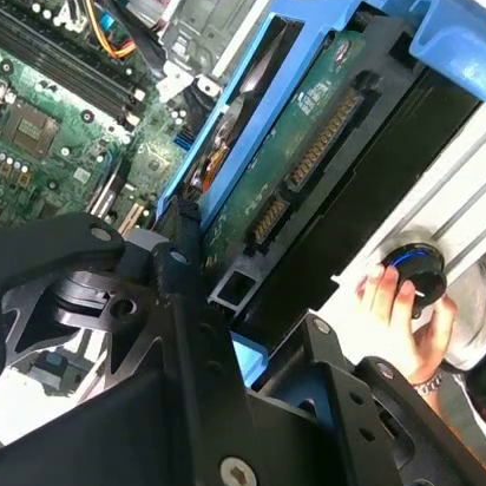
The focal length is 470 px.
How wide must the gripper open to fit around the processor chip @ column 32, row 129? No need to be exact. 4 cm.
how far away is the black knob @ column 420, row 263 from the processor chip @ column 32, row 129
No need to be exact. 38 cm.
